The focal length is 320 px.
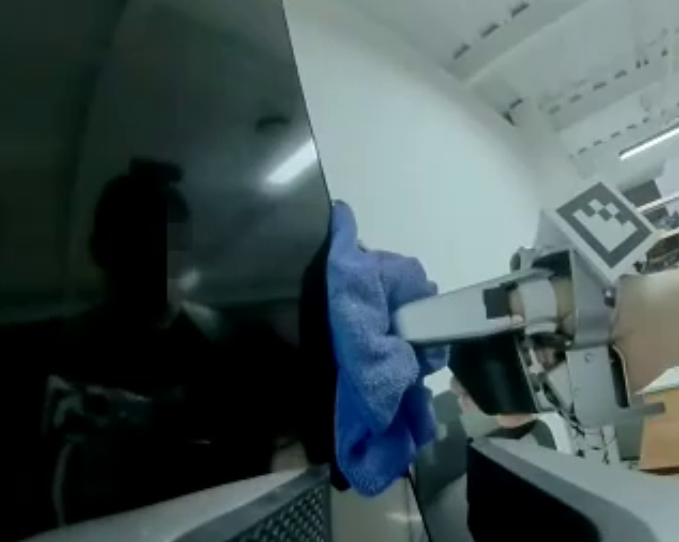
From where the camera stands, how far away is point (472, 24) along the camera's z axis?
1.613 m

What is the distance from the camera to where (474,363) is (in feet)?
0.722

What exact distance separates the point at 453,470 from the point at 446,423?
0.094 metres

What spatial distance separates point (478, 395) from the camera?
22.0 centimetres

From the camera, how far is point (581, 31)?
160.2 centimetres

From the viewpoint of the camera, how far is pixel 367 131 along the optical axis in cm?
100.6

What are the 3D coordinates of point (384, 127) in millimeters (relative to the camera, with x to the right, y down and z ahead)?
(146, -505, 1079)

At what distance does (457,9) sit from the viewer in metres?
1.500

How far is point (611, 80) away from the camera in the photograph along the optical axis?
2.117m

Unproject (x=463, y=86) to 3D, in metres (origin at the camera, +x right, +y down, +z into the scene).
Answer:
(0.777, -1.236, 1.882)

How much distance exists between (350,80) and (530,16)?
143.2 centimetres

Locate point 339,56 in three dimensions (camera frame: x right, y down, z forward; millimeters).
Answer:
(-21, -783, 1081)

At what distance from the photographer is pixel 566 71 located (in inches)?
80.23

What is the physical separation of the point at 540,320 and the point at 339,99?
3.286 feet

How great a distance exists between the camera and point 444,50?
1.811m
